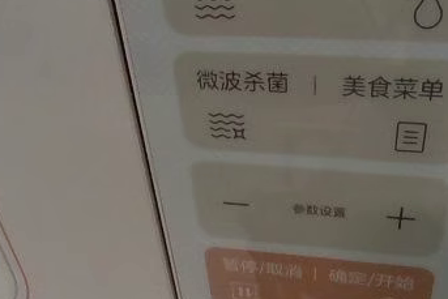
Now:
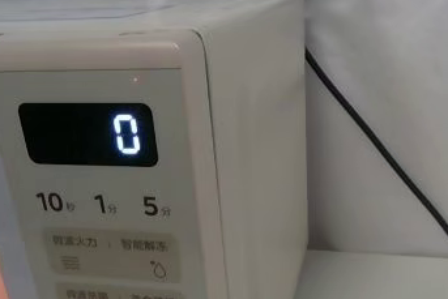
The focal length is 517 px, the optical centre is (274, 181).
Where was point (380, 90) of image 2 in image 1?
out of view
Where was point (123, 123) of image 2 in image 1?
out of view
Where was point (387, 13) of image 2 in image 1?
out of view
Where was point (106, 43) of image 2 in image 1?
out of view
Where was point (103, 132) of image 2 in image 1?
out of view
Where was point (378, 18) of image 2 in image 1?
out of view
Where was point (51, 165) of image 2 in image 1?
out of view
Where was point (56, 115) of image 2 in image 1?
out of view
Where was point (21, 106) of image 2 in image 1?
out of view
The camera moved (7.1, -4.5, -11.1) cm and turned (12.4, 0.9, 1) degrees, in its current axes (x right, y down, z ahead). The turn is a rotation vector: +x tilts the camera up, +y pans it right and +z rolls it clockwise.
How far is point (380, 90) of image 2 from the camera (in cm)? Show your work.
Match in image 1: out of view, so can't triangulate
Estimated depth ≈ 44.6 cm
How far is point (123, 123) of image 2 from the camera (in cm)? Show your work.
Match in image 1: out of view, so can't triangulate
Estimated depth ≈ 18.1 cm
